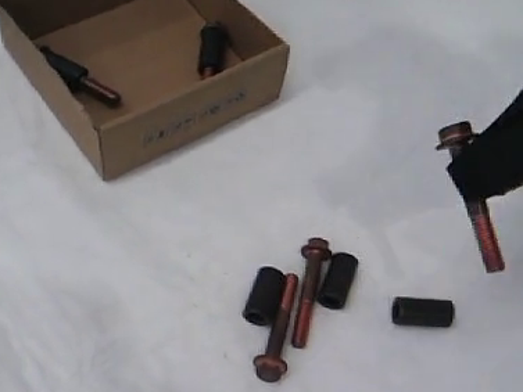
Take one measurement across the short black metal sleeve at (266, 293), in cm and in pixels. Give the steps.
Real size ≈ 3.7 cm
Edges: (255, 325), (276, 269)
Size in pixels = √((276 − 255)² + (325 − 269)²) = 60 px
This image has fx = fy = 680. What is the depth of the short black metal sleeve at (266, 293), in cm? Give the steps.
Distance from the camera = focal length × real size ÷ size in pixels = 680 × 3.7 ÷ 60 = 41.9 cm
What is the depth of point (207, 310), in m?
0.423
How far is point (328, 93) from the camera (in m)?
0.519
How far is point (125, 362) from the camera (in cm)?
40.2
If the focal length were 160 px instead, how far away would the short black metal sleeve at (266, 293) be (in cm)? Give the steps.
Distance from the camera = focal length × real size ÷ size in pixels = 160 × 3.7 ÷ 60 = 9.9 cm
